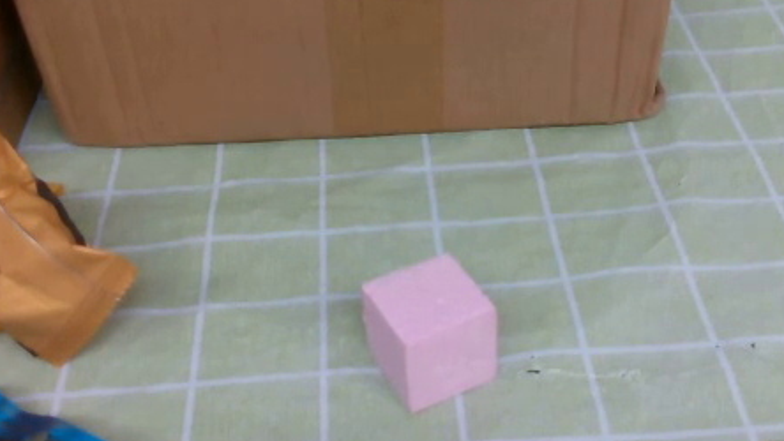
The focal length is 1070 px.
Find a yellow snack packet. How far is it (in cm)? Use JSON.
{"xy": [2, 231], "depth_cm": 38.5}
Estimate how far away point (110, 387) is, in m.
0.394
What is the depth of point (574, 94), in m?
0.505
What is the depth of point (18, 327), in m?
0.392
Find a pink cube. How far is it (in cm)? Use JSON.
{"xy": [429, 318], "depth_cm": 37.0}
